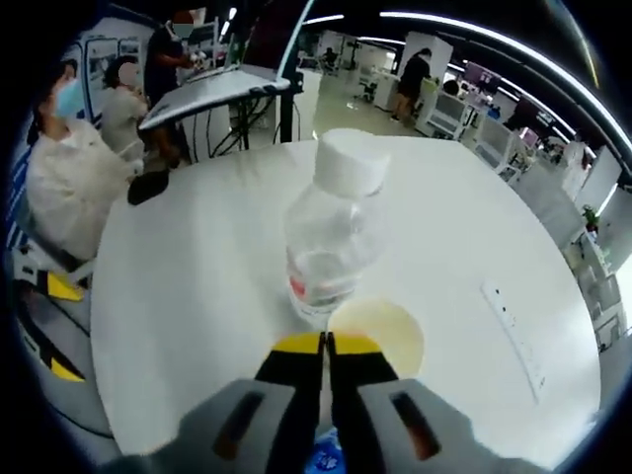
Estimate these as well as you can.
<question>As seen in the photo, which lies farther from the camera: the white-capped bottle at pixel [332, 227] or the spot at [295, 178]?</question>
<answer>the spot at [295, 178]</answer>
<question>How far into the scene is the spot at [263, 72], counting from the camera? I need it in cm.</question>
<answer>29.8 centimetres</answer>
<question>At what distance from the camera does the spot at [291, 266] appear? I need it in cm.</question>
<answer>12.9 centimetres</answer>
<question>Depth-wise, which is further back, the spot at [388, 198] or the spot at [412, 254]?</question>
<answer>the spot at [388, 198]</answer>
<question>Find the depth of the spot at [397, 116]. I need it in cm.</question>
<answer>293.2 centimetres</answer>
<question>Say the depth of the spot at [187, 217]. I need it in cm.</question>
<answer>26.2 centimetres</answer>
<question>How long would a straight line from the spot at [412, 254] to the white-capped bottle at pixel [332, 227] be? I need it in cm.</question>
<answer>21.3 centimetres</answer>
